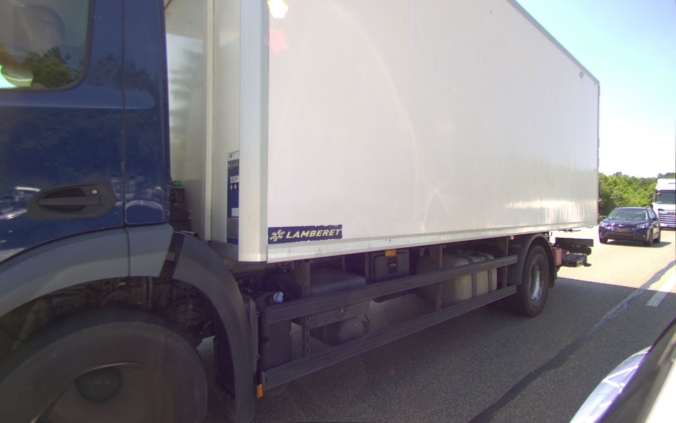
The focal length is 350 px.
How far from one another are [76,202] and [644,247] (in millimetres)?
18159

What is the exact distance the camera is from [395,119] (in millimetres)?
2795

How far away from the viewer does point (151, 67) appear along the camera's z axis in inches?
68.4

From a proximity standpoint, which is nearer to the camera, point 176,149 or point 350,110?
point 176,149

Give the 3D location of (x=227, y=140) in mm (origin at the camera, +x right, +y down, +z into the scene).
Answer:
(-728, -440, 2403)

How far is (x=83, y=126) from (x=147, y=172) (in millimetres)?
313

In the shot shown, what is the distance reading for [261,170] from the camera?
2087 mm

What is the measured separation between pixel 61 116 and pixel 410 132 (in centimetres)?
233

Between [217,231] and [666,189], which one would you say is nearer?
[217,231]

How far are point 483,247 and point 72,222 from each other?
4.85 m

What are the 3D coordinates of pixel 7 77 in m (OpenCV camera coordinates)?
(-1.36, -0.52, 1.46)

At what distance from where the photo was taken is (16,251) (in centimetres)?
143

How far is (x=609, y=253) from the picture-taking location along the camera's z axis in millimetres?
11882

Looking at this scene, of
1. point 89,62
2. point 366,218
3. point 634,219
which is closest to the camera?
point 89,62

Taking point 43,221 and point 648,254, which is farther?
point 648,254

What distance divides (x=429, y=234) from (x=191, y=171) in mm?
1997

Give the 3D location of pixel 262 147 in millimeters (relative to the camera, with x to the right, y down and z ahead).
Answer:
(-423, -340, 2080)

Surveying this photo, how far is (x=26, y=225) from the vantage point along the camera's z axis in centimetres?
145

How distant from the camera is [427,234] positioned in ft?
9.79

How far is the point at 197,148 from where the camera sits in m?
1.77

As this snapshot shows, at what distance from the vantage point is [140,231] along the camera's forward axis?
169 centimetres

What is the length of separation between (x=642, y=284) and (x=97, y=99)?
9.26 metres

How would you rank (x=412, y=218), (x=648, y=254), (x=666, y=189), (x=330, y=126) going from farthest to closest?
(x=666, y=189) → (x=648, y=254) → (x=412, y=218) → (x=330, y=126)
